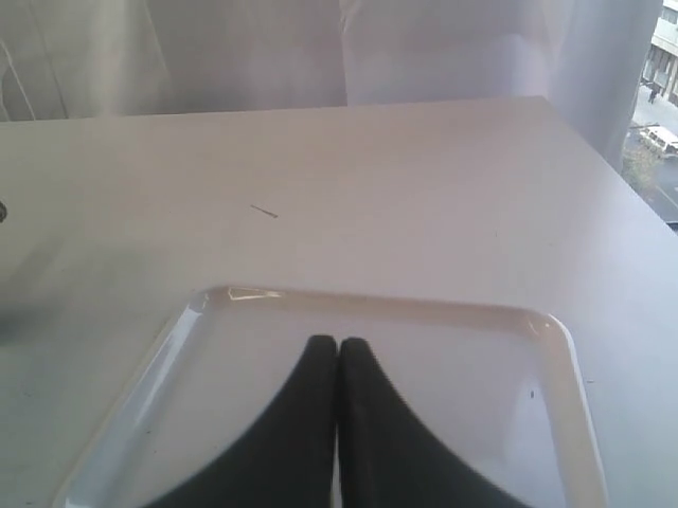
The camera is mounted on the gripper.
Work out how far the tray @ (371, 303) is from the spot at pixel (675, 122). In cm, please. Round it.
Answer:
183 centimetres
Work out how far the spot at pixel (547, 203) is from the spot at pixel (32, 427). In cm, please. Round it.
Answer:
43 centimetres
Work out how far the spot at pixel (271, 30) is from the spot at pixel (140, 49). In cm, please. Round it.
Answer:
17 centimetres
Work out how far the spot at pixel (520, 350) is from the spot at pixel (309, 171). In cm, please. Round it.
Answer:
30 centimetres
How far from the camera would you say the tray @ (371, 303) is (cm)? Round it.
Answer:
39 centimetres
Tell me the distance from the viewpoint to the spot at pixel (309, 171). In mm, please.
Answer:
564 millimetres
